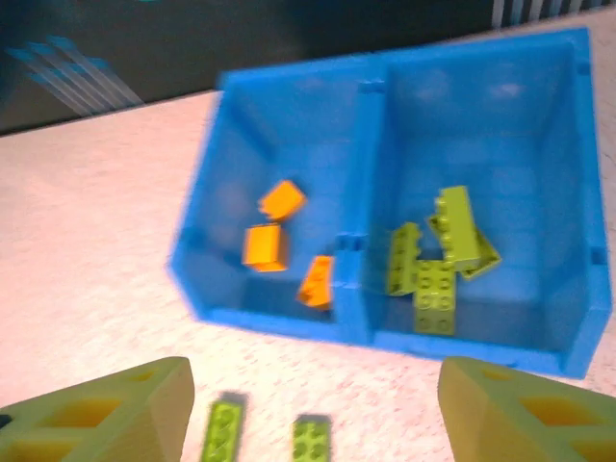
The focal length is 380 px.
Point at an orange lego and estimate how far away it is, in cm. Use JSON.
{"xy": [285, 199], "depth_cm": 40.9}
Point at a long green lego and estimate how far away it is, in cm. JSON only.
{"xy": [405, 250], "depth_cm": 33.6}
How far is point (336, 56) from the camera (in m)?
0.482
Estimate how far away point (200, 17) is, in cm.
44.0
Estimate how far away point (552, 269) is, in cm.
28.7
